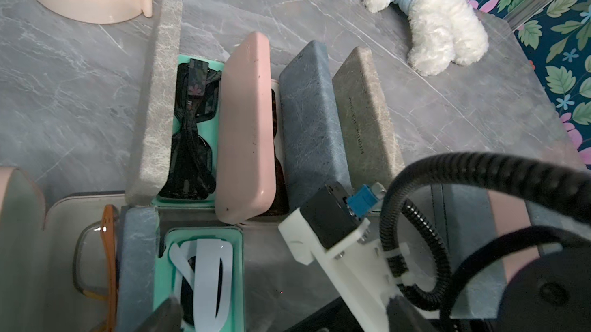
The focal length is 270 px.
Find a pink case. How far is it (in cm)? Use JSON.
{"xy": [244, 193], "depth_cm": 20.5}
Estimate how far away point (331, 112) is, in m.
0.25
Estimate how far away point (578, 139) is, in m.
0.62
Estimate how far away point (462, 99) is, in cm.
48.7
